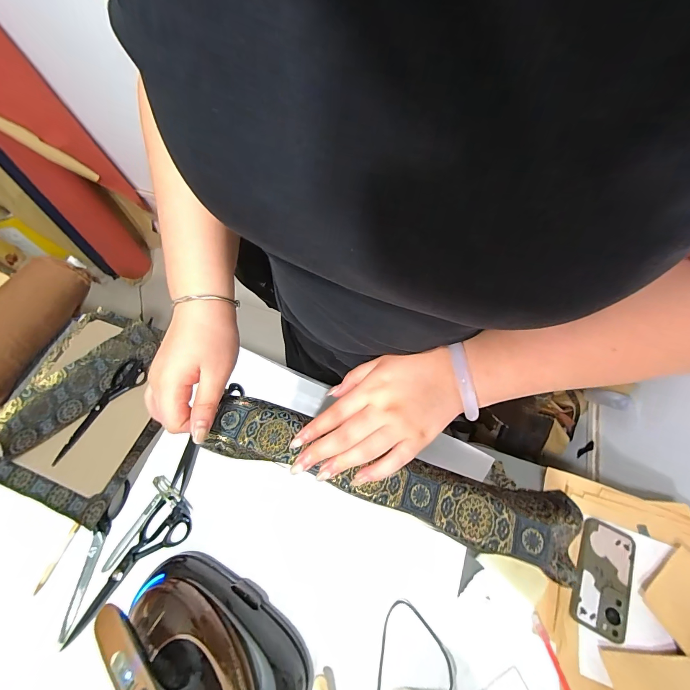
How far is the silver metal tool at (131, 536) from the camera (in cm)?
57.9
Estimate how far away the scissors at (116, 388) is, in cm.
67.8
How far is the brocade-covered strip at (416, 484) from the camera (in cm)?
30.2
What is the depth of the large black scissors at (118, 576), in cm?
55.6
